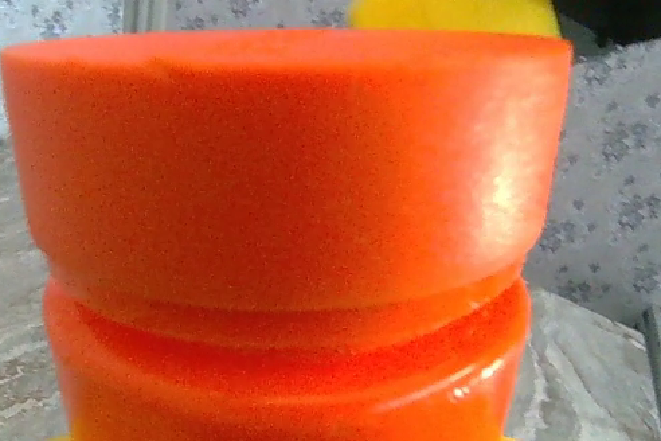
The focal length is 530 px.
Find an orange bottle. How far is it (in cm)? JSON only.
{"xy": [286, 222], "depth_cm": 4.0}
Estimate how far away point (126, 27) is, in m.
0.69
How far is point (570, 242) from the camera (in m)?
0.63
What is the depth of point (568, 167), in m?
0.59
